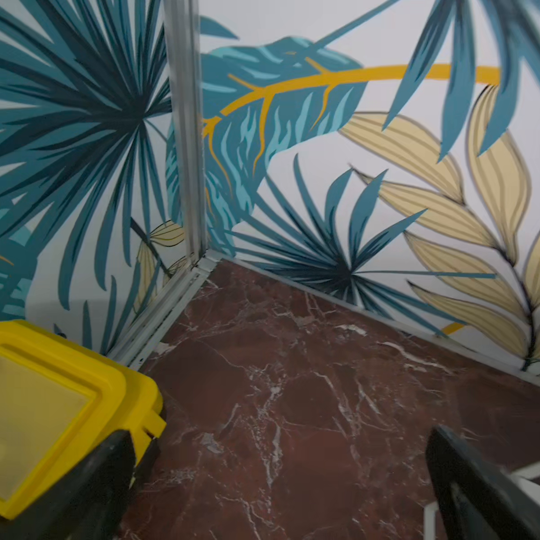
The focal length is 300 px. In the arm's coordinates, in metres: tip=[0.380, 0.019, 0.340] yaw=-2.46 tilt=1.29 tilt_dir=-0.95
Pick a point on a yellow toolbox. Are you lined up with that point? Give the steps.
Yellow toolbox: at (15, 406)
Going straight down, the gripper lands: below the image
Offset right in the image ≈ -0.170 m
Offset up in the image ≈ 0.063 m
Image right, in the arm's axes = (cos(yaw), sin(yaw)) = (cos(-2.46), sin(-2.46)) = (-0.777, -0.630)
Image up, in the arm's axes = (-sin(yaw), cos(yaw)) = (0.630, -0.777)
Move = offset right × image right + offset up × image up = -0.170 × (-0.777, -0.630) + 0.063 × (0.630, -0.777) = (0.172, 0.058) m
New position = tip + move = (0.380, 0.019) + (0.172, 0.058) = (0.552, 0.077) m
Length of the move = √(0.172² + 0.058²) = 0.182 m
Lined up (within 0.02 m)? 0.182 ≥ 0.02, so no
